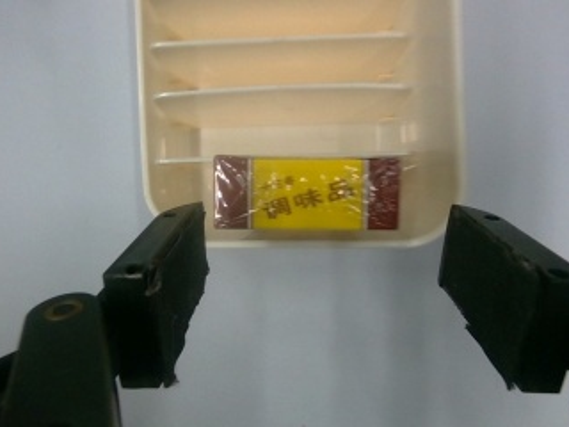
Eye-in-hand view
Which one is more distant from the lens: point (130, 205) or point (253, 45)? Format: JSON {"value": "point (130, 205)"}
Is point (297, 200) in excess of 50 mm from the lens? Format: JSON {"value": true}
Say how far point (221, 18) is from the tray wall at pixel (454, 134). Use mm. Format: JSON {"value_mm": 120}
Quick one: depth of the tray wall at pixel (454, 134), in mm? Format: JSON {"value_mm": 153}
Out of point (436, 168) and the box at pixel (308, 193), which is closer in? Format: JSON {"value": "box at pixel (308, 193)"}
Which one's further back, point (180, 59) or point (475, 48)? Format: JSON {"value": "point (475, 48)"}
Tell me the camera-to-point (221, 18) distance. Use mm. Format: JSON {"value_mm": 185}
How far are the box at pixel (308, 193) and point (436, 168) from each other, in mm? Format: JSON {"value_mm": 77}
